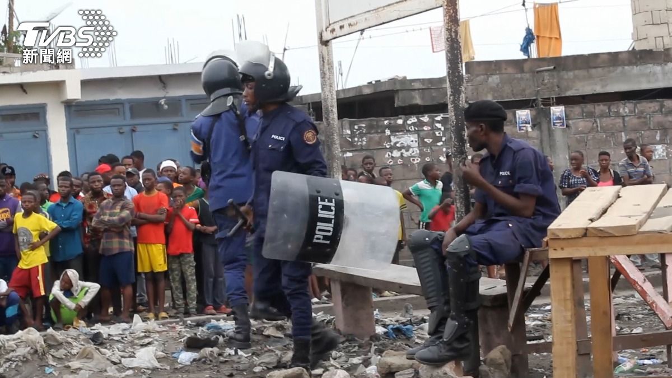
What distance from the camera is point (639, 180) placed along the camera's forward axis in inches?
505

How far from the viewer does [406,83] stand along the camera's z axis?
55.0 feet

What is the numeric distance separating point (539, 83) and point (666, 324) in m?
11.1

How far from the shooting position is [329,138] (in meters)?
9.59

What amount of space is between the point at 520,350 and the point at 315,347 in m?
1.36

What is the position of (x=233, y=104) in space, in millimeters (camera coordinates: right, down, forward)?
(-756, -626, 7113)

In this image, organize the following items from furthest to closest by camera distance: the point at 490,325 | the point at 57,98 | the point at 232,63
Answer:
the point at 57,98, the point at 232,63, the point at 490,325

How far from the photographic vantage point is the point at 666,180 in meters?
15.7

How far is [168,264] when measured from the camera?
1026 centimetres

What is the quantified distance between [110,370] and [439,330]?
7.80 ft

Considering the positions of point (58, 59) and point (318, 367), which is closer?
point (318, 367)

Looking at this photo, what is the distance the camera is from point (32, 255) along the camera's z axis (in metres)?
9.49

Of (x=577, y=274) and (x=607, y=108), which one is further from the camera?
(x=607, y=108)

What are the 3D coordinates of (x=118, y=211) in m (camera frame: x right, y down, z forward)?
(-2.19, 0.23, 9.67)

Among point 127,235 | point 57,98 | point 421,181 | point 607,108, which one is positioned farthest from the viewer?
point 57,98

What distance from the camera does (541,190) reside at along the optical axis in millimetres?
5516

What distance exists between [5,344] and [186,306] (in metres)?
3.51

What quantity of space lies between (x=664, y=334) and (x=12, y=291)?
6.01 m

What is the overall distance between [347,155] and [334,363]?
825 cm

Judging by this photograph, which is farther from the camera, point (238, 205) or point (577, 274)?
point (238, 205)

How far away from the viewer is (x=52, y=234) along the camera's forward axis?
952 centimetres

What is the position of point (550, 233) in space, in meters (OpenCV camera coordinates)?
(0.96, 0.20, 4.32)

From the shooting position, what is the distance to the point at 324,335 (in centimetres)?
633
